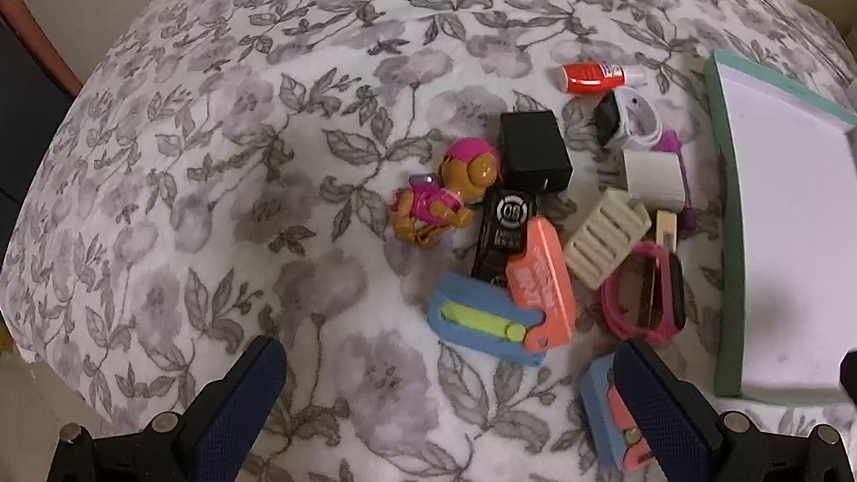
Q: If the photo is revealed on screen with a downward wipe, which of the pink watch or the black charger shows up first?
A: the black charger
Q: If the camera pans left, will the white plug drift toward the middle of the frame?
A: no
